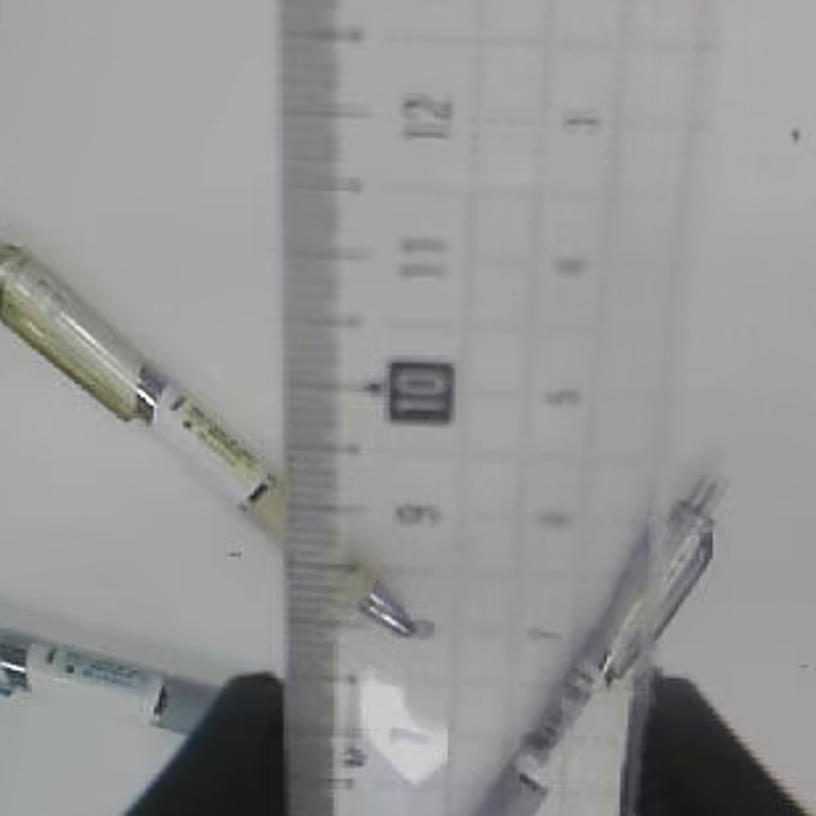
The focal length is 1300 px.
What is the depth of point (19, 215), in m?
0.32
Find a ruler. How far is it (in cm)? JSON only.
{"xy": [496, 38], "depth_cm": 9.5}
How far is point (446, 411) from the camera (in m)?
0.10
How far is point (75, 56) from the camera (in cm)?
32.1
